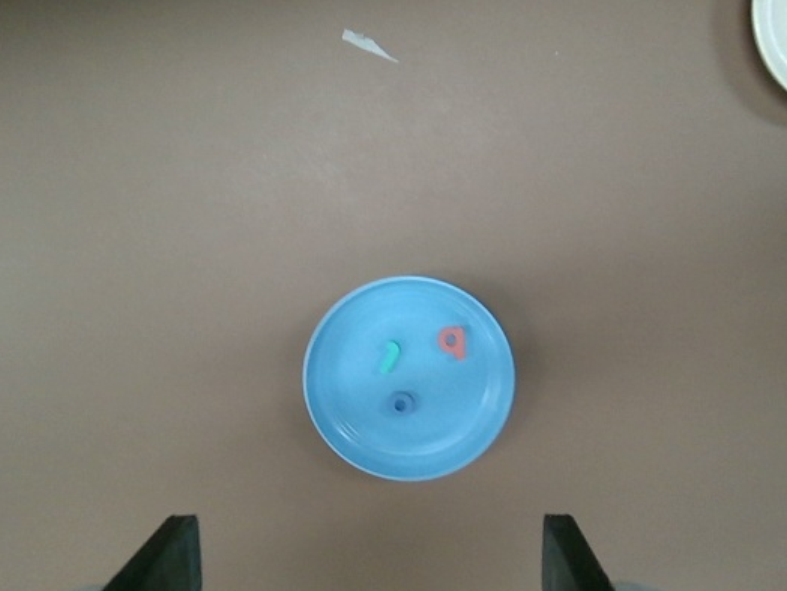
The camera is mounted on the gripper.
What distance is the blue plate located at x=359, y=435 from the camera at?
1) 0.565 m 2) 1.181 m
1) 0.565 m
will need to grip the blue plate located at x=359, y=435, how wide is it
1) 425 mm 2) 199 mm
2) 199 mm
